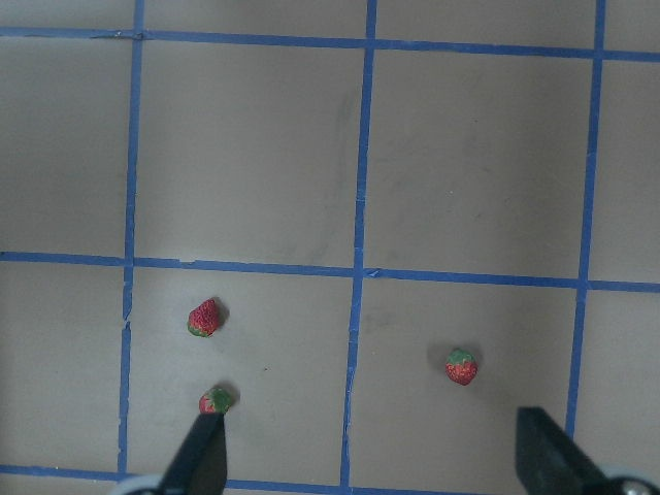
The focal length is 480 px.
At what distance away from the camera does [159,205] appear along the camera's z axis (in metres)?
0.51

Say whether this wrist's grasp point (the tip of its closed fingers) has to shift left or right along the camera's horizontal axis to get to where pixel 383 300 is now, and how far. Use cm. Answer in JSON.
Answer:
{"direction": "right", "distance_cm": 4.2}

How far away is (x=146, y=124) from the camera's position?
19.67 inches

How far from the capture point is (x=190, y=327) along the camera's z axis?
0.49 metres

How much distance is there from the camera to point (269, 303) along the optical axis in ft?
1.67

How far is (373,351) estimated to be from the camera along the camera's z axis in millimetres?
510

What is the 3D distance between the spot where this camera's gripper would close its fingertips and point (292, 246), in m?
0.35

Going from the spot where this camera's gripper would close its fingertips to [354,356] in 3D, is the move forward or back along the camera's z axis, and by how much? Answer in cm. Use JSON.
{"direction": "forward", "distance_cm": 35.0}

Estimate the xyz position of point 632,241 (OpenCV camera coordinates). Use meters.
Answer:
(0.314, -0.008, 0.498)

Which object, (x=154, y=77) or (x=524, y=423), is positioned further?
(x=154, y=77)

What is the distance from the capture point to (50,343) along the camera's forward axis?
0.51 meters

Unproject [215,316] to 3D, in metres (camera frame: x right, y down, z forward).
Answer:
(-0.120, 0.069, 0.496)

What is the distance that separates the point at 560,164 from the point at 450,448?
1.055 ft

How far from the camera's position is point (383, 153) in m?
0.50

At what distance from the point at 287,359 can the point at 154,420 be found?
16.0cm

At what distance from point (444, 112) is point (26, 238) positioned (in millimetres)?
461

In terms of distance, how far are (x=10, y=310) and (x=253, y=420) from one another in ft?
0.94

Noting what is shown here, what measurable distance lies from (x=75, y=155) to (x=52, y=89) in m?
0.07

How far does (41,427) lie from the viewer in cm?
52.1

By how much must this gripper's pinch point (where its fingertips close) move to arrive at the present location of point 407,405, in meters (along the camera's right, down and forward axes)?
(0.070, 0.110, 0.353)

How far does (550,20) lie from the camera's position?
48.5 cm

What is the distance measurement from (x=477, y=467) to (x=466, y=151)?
1.110ft

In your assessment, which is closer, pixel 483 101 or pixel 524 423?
pixel 524 423

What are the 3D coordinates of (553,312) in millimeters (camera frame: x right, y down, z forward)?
(234, 67, 504)
